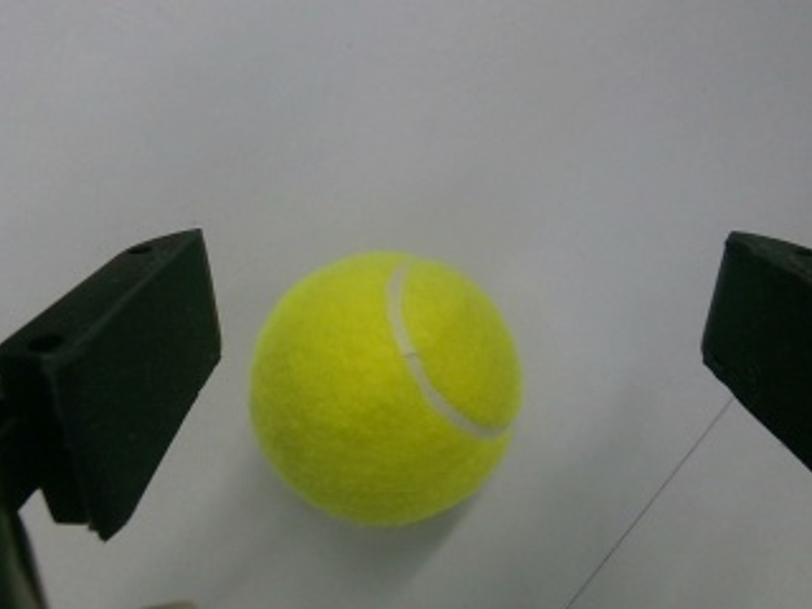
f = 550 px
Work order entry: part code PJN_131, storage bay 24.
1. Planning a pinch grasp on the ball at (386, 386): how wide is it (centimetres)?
Approx. 6 cm
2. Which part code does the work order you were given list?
The work order lists part code PJN_131.
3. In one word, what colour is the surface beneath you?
Grey
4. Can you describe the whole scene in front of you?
A bright yellow-green tennis ball with a pale curved seam sits on a plain, light grey surface. My two dark gripper fingers are open on either side of it. A thin dark line runs diagonally across the surface at the lower right.
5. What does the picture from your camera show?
It shows a tennis ball resting on a pale, smooth surface between my open gripper fingers.
